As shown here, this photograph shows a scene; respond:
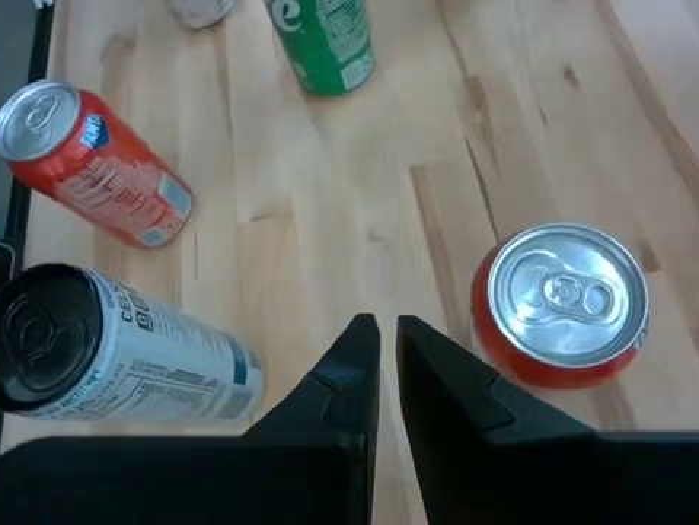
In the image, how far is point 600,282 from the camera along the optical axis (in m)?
0.166

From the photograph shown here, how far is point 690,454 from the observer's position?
0.114 feet

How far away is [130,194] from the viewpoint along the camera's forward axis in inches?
11.73

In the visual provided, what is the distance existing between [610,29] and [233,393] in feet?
1.188

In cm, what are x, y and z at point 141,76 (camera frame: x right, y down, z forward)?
(-18.9, -16.9, 43.1)

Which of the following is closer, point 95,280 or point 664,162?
point 95,280

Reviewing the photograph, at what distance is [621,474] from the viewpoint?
35 mm

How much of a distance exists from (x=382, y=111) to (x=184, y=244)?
180 millimetres

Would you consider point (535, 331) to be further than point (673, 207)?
No

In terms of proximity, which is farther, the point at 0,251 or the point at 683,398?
the point at 0,251

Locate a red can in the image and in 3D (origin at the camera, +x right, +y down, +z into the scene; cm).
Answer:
(561, 308), at (7.4, 1.6, 16.5)

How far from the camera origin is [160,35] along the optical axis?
446 millimetres

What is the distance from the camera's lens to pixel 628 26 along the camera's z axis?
34.0cm

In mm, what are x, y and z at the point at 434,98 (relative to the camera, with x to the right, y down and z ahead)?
(64, -123, 354)

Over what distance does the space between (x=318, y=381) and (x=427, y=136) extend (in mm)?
299

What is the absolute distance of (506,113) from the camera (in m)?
0.337

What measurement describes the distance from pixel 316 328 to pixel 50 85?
8.34 inches

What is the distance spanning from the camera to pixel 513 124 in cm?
33.3
